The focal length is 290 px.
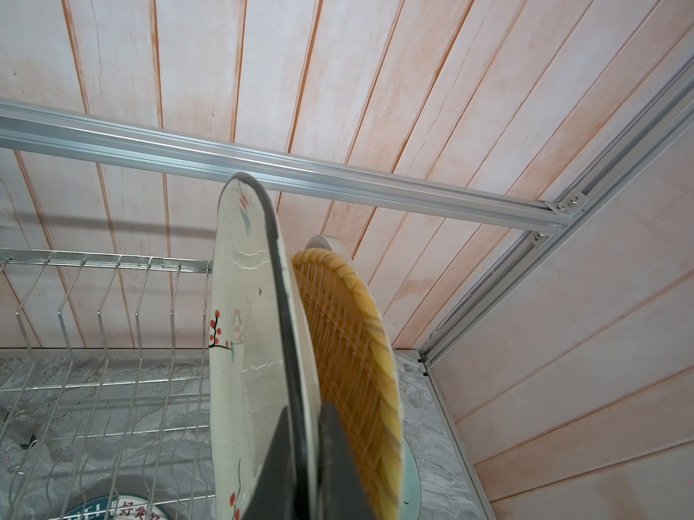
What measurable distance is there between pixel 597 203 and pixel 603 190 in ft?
0.080

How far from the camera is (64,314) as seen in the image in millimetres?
403

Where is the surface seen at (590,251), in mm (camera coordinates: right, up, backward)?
(348, 12, -478)

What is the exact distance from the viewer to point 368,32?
28.4 cm

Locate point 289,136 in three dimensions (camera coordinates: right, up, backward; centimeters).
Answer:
(-6.8, 13.4, -32.7)

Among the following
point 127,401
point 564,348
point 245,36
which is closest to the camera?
point 245,36

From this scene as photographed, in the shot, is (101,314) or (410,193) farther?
(101,314)

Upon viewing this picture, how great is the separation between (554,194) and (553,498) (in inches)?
17.16

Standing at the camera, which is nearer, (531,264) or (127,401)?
(127,401)

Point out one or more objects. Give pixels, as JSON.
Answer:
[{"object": "yellow woven-look plate", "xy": [351, 351]}]

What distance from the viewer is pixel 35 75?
0.740ft

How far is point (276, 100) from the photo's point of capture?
0.980 ft

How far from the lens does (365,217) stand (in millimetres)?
437

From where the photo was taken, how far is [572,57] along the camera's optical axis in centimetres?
35.1

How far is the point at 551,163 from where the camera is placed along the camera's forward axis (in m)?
0.444

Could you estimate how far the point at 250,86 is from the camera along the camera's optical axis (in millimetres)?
283

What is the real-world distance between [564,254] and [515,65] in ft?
0.970

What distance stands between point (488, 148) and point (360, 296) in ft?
1.234
